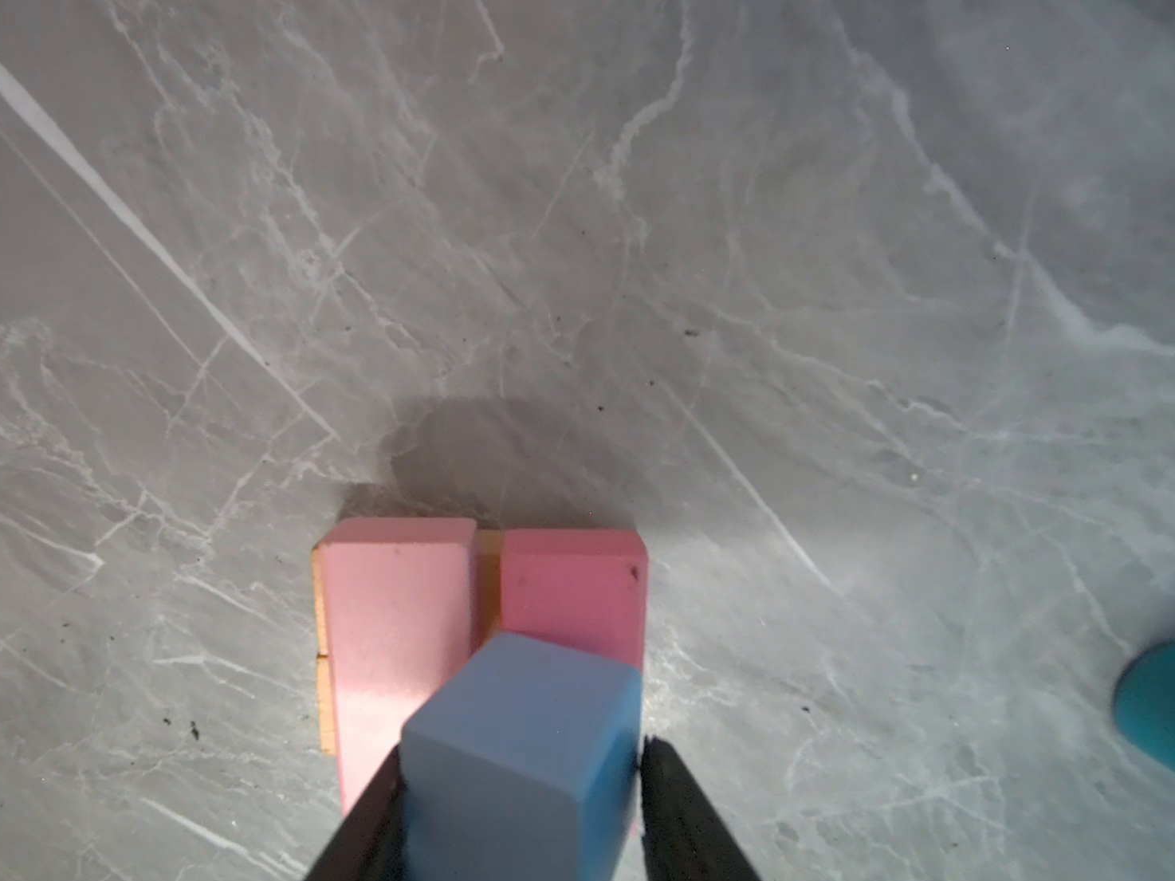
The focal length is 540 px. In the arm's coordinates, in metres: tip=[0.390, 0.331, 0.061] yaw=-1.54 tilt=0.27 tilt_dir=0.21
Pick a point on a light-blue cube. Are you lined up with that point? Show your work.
Light-blue cube: pixel (523, 729)
Going straight down, the gripper lands at: (527, 771)
Gap right in the picture ≈ -0.001 m
Gap up in the picture ≈ 0.016 m
Picture right, in the arm's axes = (cos(yaw), sin(yaw)) = (cos(-1.54), sin(-1.54)) = (0.031, -1.000)
Picture up, in the arm's axes = (-sin(yaw), cos(yaw)) = (1.000, 0.031)
Move = gap right · picture right + gap up · picture up = -0.001 · (0.031, -1.000) + 0.016 · (1.000, 0.031) = (0.016, 0.001) m
Goal = tip + move = (0.390, 0.331) + (0.016, 0.001) = (0.406, 0.332) m
Distance to move = √(0.016² + 0.001²) = 0.016 m
Lined up (within 0.02 m)? 0.016 < 0.02, so yes
